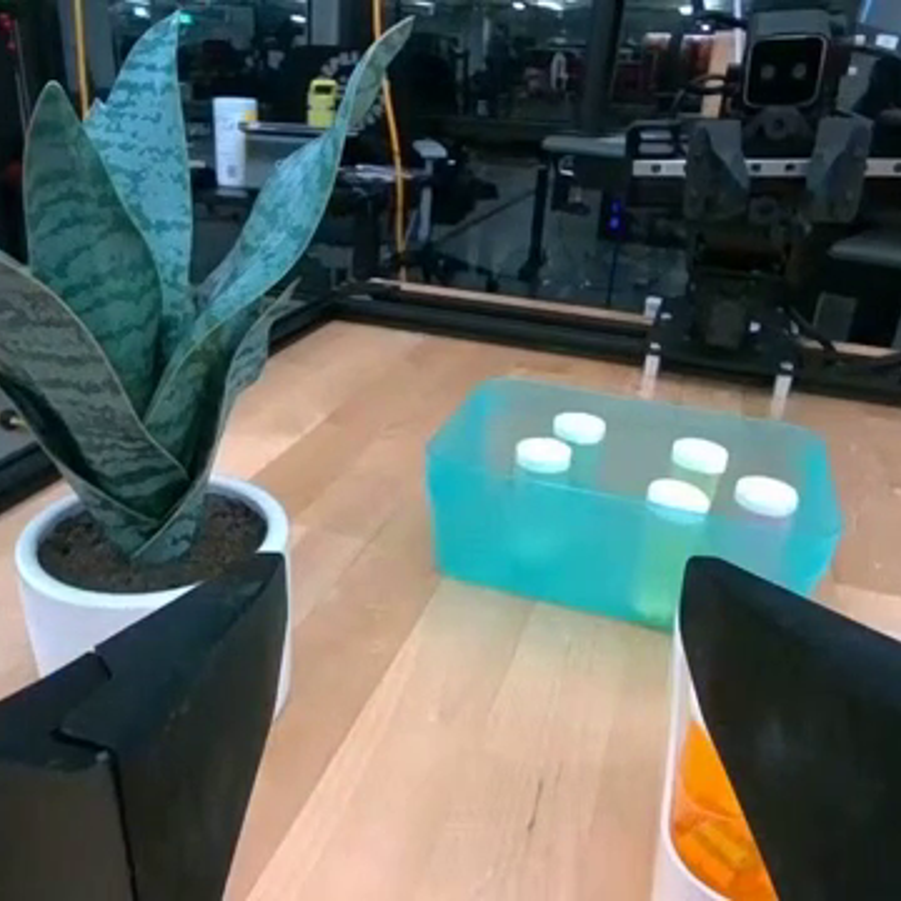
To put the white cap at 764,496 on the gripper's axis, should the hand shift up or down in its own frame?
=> down
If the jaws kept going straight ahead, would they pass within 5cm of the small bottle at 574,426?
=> No.
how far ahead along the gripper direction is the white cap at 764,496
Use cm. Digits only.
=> 26.0
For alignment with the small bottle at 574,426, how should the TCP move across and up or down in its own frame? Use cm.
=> 7.6 to the right / 7.8 down
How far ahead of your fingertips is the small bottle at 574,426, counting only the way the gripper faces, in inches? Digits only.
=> 12.7
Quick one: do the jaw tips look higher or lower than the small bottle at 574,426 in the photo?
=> Lower.
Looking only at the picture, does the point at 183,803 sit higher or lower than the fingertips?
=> Lower.
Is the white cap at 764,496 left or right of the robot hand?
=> right
